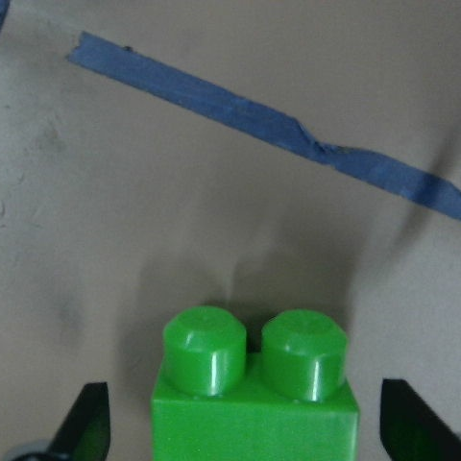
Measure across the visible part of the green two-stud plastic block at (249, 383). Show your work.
True size ≈ 6.0 cm
Edges: (157, 383), (347, 383)
Size in the image = 347 - 157 = 190 px
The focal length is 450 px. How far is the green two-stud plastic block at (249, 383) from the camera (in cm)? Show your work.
Distance = focal length × true size / size in the image = 450 × 6.0 / 190 = 14.2 cm
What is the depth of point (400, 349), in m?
0.157
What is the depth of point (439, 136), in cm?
13.7
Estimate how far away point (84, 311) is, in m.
0.161
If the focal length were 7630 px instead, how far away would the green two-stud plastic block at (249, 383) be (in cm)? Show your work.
Distance = focal length × true size / size in the image = 7630 × 6.0 / 190 = 240.9 cm
